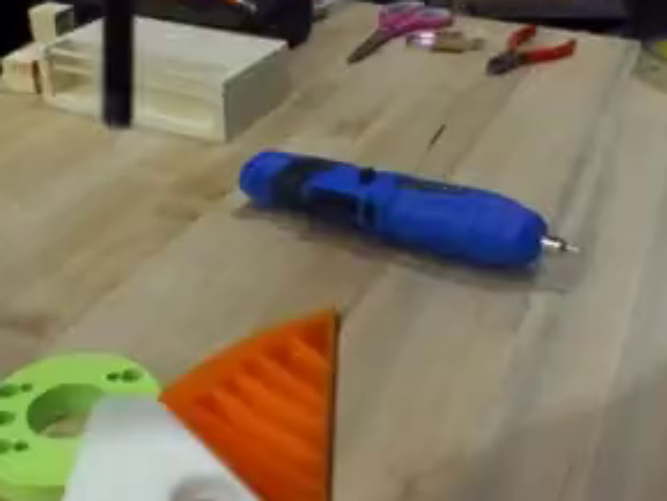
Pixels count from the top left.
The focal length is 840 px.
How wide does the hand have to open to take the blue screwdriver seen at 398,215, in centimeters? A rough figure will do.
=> Something like 5 centimeters.
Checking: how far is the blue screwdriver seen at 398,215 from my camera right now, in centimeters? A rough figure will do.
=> It's roughly 52 centimeters from the lens.
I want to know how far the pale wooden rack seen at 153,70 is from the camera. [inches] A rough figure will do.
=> It's roughly 27 inches from the lens.
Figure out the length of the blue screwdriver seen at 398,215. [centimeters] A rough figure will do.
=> Maybe 23 centimeters.
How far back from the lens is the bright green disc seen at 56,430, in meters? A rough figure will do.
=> The depth is 0.40 meters.
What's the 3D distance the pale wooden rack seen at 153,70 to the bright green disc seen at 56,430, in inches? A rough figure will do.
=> Straight line: 15 inches.
